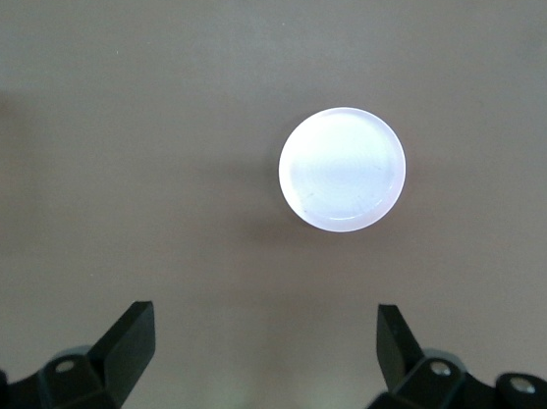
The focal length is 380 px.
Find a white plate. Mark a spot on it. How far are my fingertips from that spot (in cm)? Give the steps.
Where the fingertips would meet: pixel (269, 313), depth: about 16.4 cm
White plate: pixel (343, 158), depth: about 56.3 cm
Forward = object depth - fingertip depth = 56.3 - 16.4 = 39.9 cm
Right of the fingertips: about 8.3 cm
Down from the fingertips: about -8.5 cm
Straight-line distance = sqrt(forward^2 + right^2 + down^2) = sqrt(39.9^2 + 8.3^2 + (-8.5)^2) = 41.6 cm
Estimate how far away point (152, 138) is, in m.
0.57
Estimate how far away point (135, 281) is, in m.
0.60
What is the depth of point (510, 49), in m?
0.54
